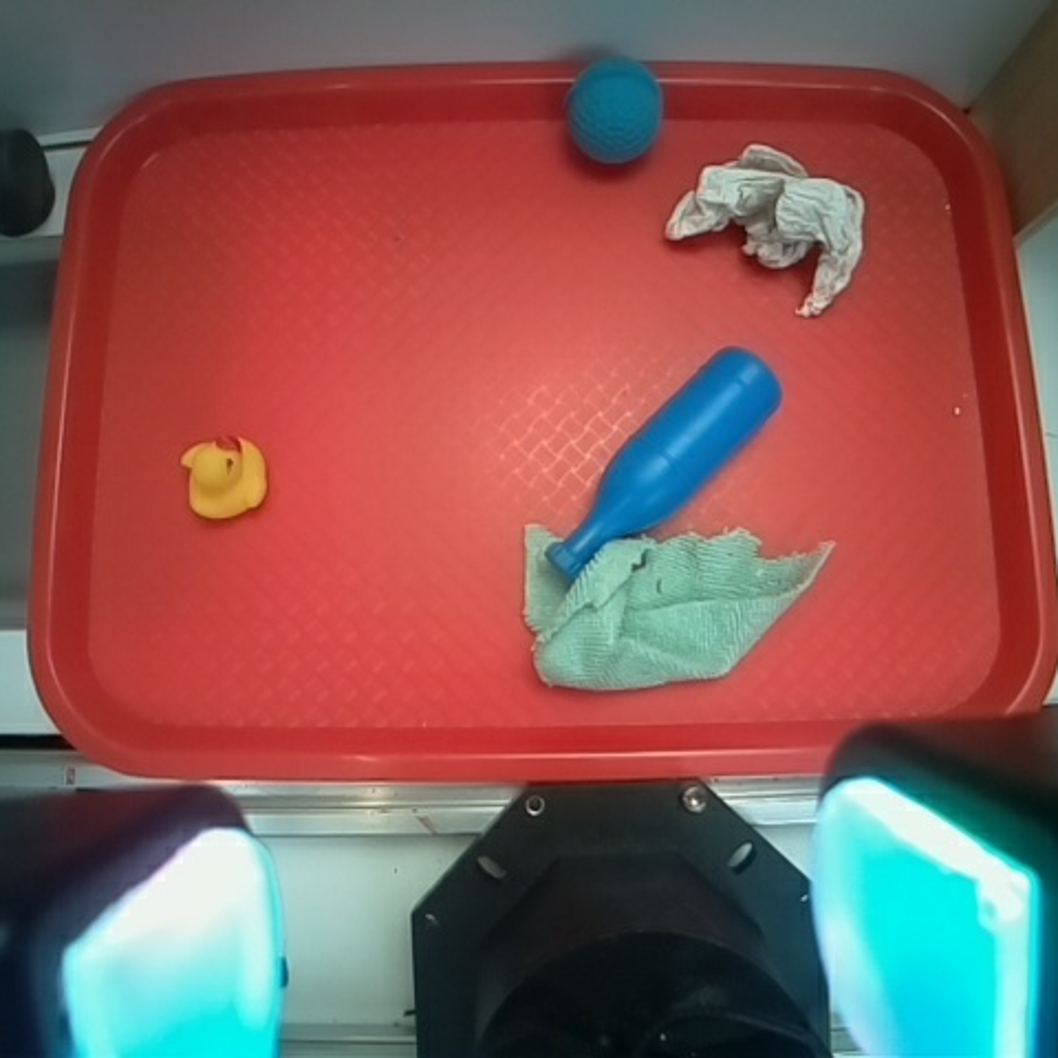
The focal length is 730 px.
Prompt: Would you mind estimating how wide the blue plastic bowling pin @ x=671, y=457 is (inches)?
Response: about 1.3in

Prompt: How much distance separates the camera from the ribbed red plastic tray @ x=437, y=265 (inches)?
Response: about 12.3in

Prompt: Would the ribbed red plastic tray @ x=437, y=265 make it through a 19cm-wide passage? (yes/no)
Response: no

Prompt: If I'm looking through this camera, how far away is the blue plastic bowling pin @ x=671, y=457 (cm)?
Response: about 27.7cm

